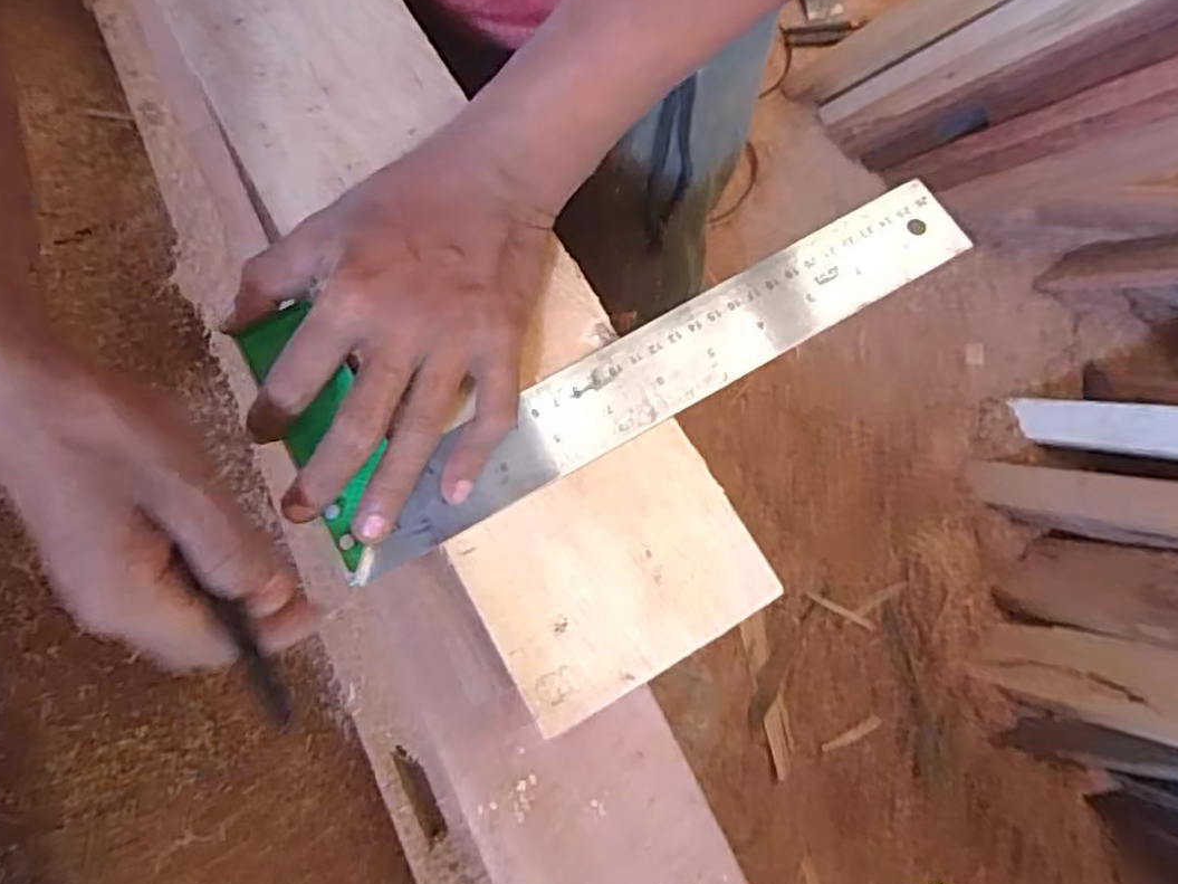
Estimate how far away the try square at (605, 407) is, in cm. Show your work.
Endpoints: (324, 524), (946, 211)
True span ≈ 30.3 cm
Span in the image = √((946 − 324)² + (524 − 211)²) = 696 px
Focal length ≈ 790 px
Distance from the camera = focal length × true span ÷ span in the image = 790 × 30.3 ÷ 696 = 34.4 cm
